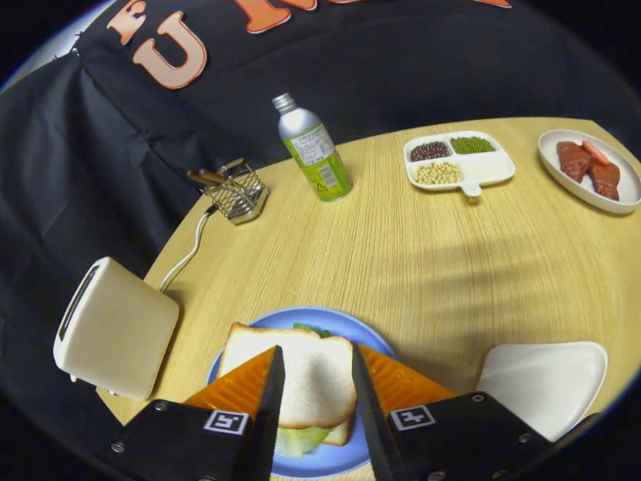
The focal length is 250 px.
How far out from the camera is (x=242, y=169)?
458 mm

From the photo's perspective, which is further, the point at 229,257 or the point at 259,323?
the point at 229,257

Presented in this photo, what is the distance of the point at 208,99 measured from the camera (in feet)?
2.00

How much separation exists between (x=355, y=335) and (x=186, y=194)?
3.284 feet

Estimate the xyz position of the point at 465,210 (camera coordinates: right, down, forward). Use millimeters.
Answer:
(173, -43, 265)

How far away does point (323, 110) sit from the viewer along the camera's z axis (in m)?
0.56

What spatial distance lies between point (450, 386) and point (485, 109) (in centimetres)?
59.7

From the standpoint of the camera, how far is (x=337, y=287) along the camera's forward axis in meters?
0.28

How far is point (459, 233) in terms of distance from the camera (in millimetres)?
249

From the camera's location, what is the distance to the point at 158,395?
24.4cm

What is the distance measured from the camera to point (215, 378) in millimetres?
208

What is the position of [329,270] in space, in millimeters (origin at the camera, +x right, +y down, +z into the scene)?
(11, 41, 301)

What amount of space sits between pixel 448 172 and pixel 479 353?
26.0cm

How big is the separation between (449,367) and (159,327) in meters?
0.38

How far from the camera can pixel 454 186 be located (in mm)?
285

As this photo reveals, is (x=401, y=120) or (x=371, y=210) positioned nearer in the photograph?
(x=371, y=210)

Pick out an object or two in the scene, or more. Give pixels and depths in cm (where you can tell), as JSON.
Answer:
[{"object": "bottle", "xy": [316, 152], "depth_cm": 32.8}, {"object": "white tray", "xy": [547, 379]}, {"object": "table", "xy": [431, 252], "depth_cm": 25.2}, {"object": "leafy greens", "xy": [299, 441]}, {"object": "blue plate", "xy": [354, 337]}, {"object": "bottom bread", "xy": [340, 433], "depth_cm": 12.7}]

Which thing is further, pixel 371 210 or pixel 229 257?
pixel 229 257
